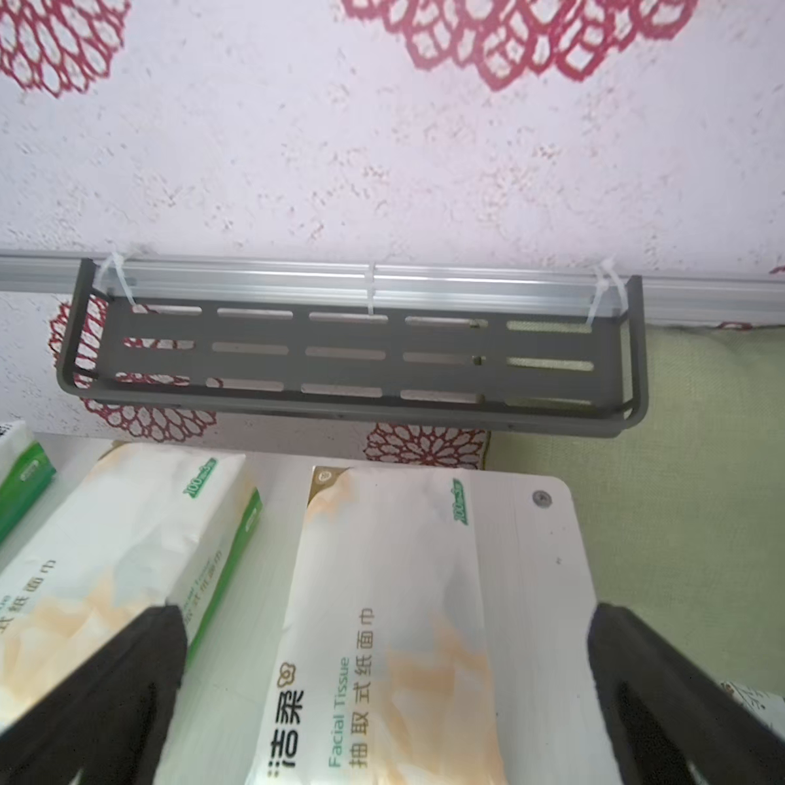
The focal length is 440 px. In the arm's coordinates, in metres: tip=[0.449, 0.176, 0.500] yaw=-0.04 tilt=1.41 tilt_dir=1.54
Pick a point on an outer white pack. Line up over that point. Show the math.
Outer white pack: pixel (380, 707)
Spot straight below the gripper: (402, 768)
Error right in the image ≈ -0.008 m
Error up in the image ≈ 0.016 m
Image right, in the arm's axes = (cos(yaw), sin(yaw)) = (cos(-0.04), sin(-0.04)) = (0.999, -0.040)
Image up, in the arm's axes = (-sin(yaw), cos(yaw)) = (0.040, 0.999)
Move = error right × image right + error up × image up = -0.008 × (0.999, -0.040) + 0.016 × (0.040, 0.999) = (-0.007, 0.016) m
New position = tip + move = (0.449, 0.176) + (-0.007, 0.016) = (0.442, 0.192) m
Distance to move = √((-0.007)² + 0.016²) = 0.017 m
Lined up already (within 0.02 m)? 0.017 < 0.02, so yes
